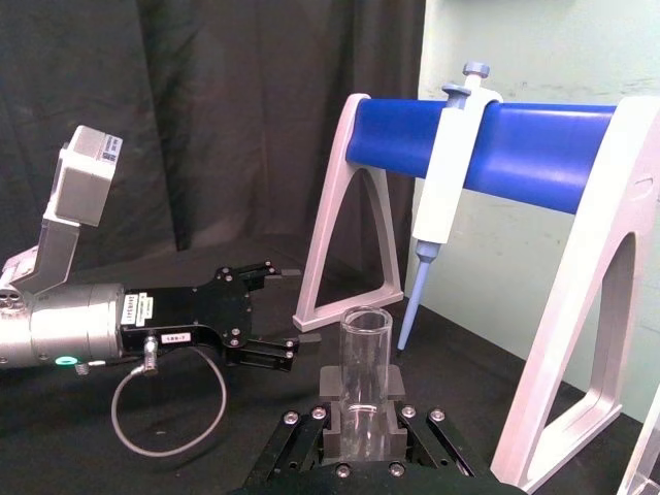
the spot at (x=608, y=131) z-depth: 0.24m
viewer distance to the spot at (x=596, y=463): 0.33m
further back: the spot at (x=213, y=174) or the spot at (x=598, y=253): the spot at (x=213, y=174)
